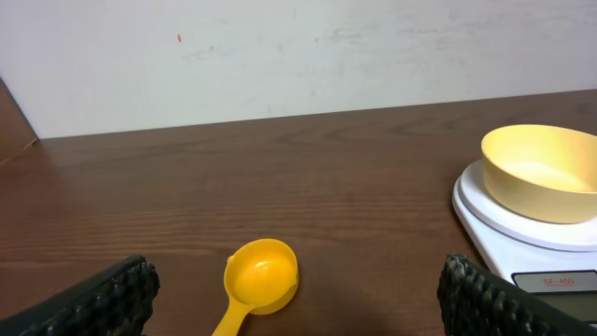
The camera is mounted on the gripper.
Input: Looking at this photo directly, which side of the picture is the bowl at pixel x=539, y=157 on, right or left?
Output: right
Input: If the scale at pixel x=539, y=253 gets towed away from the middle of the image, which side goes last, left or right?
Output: left
